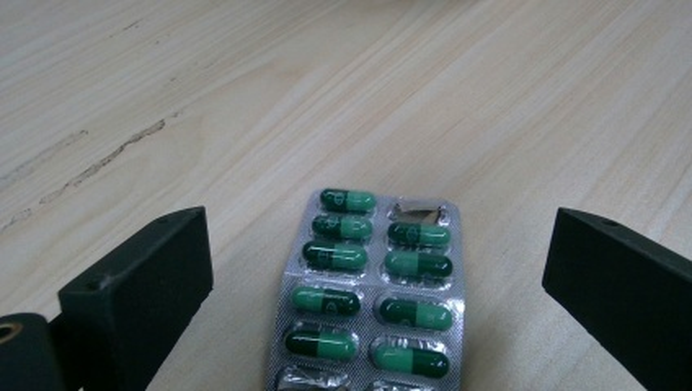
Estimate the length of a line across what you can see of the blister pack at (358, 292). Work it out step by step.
True size ≈ 6.0 cm
Edge pixels: (281, 288), (462, 298)
Apparent size = √((462 − 281)² + (298 − 288)²) = 181 px
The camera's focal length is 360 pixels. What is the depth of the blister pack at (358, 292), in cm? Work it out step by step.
Depth = focal length × true size ÷ apparent size = 360 × 6.0 ÷ 181 = 11.9 cm
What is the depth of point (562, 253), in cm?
7.7
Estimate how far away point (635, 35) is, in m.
0.177
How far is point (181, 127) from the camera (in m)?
0.167
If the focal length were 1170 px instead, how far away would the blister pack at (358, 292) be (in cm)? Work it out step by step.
Depth = focal length × true size ÷ apparent size = 1170 × 6.0 ÷ 181 = 38.8 cm
